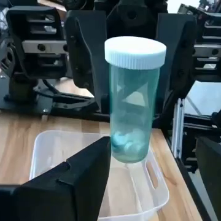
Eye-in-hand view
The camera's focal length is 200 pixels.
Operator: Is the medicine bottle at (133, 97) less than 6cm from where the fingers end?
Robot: Yes
